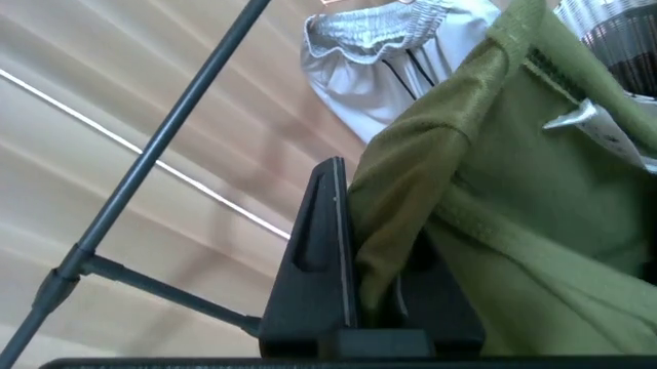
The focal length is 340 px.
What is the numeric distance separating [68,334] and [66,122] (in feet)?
1.359

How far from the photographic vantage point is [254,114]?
71.1 cm

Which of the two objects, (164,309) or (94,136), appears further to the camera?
(164,309)

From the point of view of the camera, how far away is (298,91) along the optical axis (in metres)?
0.750

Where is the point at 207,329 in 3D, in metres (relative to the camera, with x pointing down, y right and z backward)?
(0.350, -0.283, -0.796)

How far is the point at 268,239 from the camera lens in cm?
79.4

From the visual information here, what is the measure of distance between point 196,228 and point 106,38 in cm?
38.2

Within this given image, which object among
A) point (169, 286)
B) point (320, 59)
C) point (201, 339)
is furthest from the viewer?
point (201, 339)

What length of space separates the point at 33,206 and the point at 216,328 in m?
0.463

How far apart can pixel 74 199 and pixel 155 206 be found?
0.430ft

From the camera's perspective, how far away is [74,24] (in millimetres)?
527

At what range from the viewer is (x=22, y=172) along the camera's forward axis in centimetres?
53.5

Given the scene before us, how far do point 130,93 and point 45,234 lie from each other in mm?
282

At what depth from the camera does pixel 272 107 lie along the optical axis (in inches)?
28.70

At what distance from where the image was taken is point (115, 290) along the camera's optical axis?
67.4cm

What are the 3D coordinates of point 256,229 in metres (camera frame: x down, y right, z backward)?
(0.104, -0.161, -0.772)

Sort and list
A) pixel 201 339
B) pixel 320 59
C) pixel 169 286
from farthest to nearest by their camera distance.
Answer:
pixel 201 339, pixel 320 59, pixel 169 286

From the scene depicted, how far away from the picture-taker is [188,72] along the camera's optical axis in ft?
2.047

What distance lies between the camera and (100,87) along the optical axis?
56.1 centimetres

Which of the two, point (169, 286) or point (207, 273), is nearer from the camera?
point (169, 286)

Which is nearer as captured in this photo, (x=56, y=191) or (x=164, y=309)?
(x=56, y=191)

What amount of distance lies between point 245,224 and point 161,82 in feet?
1.110

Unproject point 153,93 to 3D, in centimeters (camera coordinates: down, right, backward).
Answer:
(-16.4, -31.3, -60.3)
